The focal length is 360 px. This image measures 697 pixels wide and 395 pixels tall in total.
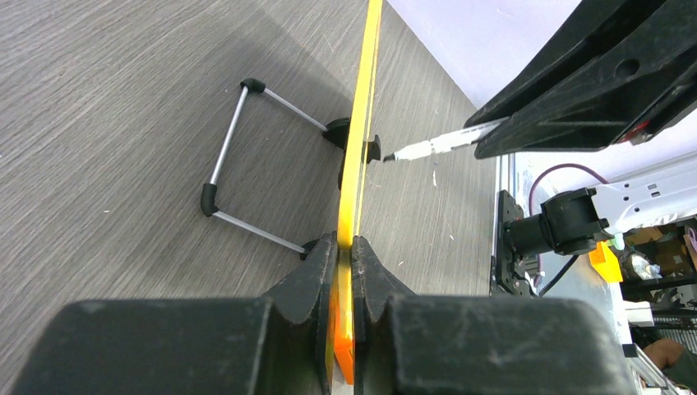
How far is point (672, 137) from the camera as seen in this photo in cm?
71.5

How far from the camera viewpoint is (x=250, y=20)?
0.387 m

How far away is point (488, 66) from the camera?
699mm

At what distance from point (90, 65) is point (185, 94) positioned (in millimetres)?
68

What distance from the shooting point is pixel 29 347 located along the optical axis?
7.48 inches

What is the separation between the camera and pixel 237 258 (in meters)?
0.284

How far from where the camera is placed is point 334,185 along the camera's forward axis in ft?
1.257

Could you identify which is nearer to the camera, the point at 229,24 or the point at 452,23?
the point at 229,24

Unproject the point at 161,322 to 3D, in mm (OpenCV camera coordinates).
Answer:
(-18, 12, 33)

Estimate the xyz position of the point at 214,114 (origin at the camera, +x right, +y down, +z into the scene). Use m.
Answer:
(-0.120, -0.076, 0.316)

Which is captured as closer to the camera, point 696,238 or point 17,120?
point 17,120

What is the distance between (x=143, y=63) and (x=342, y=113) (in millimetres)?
218

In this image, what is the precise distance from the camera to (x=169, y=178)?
0.270 metres

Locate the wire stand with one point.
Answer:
[233,124]

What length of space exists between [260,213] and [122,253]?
109mm

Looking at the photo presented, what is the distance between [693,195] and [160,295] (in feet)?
1.874

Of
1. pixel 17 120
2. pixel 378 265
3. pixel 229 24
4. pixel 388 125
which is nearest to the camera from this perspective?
pixel 378 265

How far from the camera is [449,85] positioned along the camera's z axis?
0.681m
